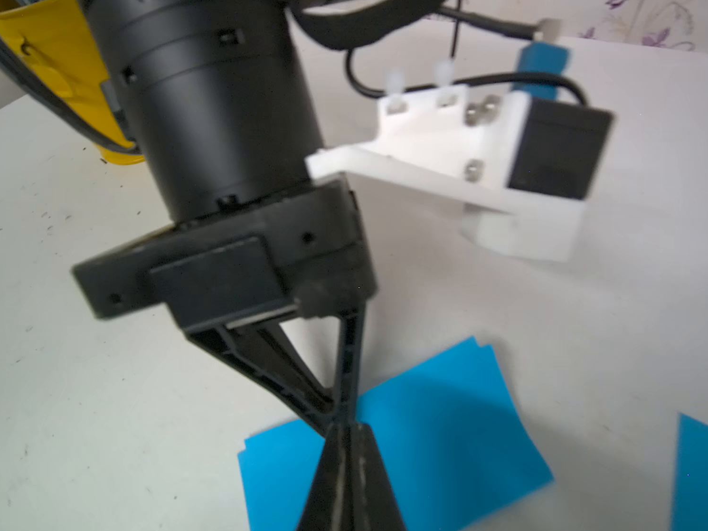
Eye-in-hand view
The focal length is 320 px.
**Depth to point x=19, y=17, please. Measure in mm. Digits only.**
194

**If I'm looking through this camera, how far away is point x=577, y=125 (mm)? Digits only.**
98

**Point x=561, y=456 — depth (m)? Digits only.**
0.135

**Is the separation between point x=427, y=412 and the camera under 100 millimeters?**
no

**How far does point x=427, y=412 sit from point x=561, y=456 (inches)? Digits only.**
2.1

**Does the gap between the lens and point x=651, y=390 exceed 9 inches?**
no

